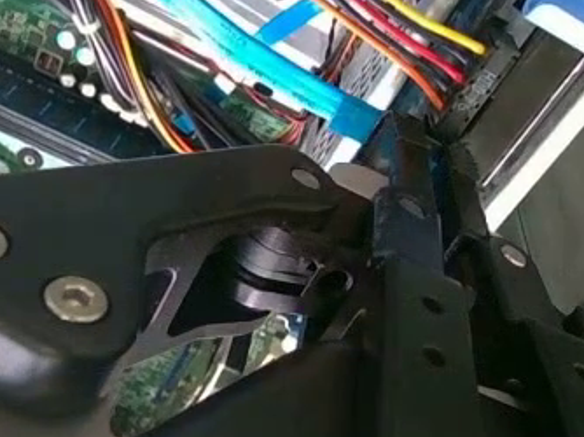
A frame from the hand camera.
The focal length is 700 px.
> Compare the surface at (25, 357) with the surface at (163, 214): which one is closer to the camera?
surface at (25, 357)
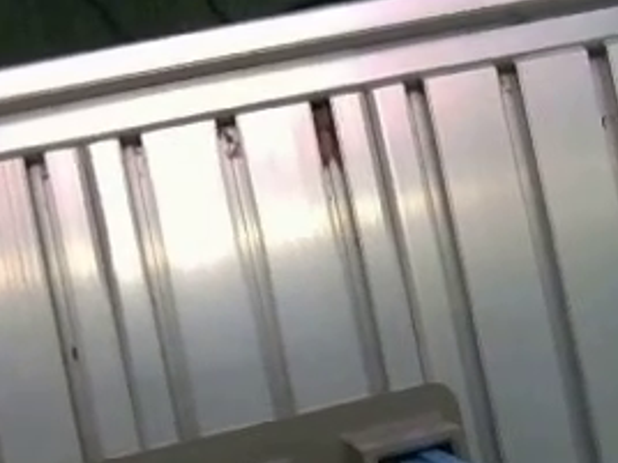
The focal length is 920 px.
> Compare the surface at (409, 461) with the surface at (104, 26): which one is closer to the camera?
surface at (409, 461)
